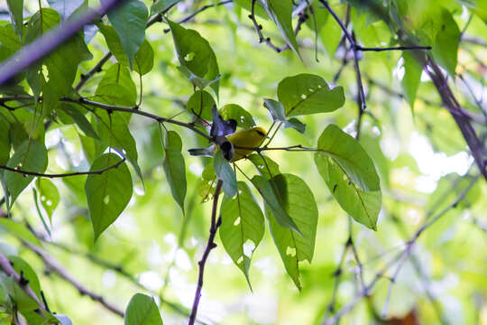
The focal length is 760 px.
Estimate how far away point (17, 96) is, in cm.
65.7
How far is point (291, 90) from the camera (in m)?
0.659
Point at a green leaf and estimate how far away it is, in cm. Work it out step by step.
Pixel: (303, 221)
Opposite edges: (298, 177), (298, 288)
Size in pixels = 288 - 177 = 111 px
True size: about 9.5 cm
Distance = focal length * true size / size in pixels = 760 * 9.5 / 111 = 65.0 cm
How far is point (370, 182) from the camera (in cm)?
63.5
